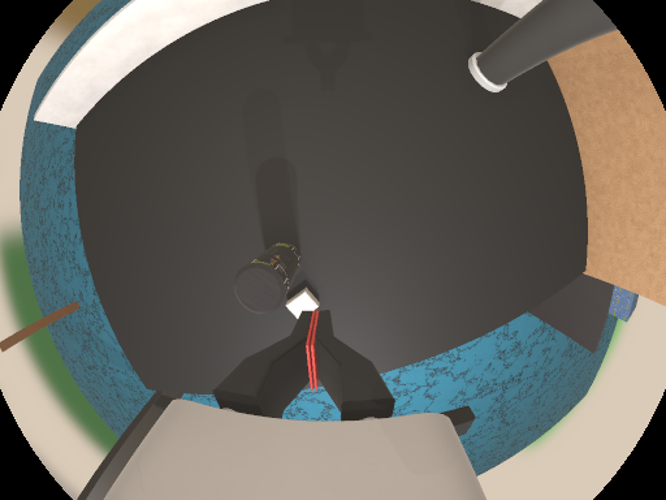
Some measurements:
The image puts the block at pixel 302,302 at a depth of 0.327 m.
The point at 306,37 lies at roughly 0.263 m from the camera.
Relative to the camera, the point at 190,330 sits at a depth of 0.355 m.
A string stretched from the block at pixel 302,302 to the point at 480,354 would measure 1.520 m.
